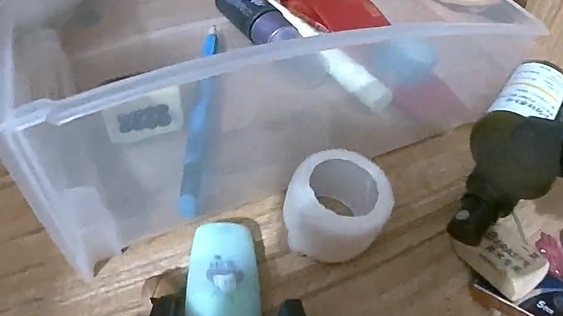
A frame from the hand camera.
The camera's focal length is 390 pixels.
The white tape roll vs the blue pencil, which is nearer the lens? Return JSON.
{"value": "blue pencil"}
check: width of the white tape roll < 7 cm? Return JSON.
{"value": true}
